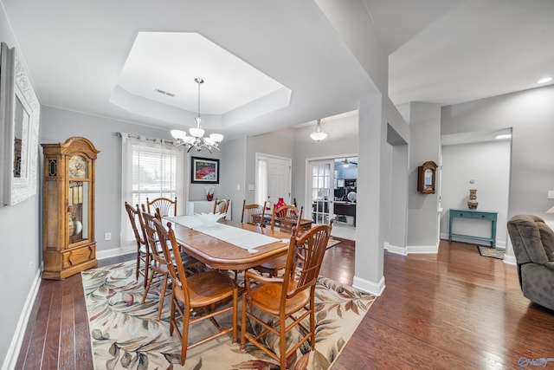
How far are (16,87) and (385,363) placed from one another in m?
3.26

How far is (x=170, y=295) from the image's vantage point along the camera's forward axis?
240 cm

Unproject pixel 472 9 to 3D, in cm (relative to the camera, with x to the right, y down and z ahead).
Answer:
(180, -161, 195)

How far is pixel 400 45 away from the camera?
2.42 m

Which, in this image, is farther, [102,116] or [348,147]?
[348,147]

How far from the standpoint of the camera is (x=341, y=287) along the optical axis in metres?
2.69

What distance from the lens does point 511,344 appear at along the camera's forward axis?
1765 mm

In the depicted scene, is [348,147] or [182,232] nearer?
[182,232]

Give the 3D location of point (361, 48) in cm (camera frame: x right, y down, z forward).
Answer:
(76, -123, 190)

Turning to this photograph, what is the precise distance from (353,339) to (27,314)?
2.97 metres

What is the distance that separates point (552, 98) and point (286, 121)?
4.21 meters

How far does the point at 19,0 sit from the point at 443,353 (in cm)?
387

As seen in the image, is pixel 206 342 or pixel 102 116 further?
pixel 102 116

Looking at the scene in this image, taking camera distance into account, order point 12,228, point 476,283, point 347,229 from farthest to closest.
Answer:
point 347,229 → point 476,283 → point 12,228

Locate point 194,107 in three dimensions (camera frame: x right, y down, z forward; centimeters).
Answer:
(-157, -148, 400)

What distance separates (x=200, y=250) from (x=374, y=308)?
1916 mm

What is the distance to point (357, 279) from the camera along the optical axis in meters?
2.68

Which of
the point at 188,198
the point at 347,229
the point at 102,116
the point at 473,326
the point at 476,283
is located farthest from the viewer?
the point at 347,229

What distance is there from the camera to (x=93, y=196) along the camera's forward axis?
3.16 m

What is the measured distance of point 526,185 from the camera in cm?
348

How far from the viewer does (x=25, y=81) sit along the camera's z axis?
166 centimetres

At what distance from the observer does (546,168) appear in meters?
3.35

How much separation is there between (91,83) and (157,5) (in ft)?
5.62
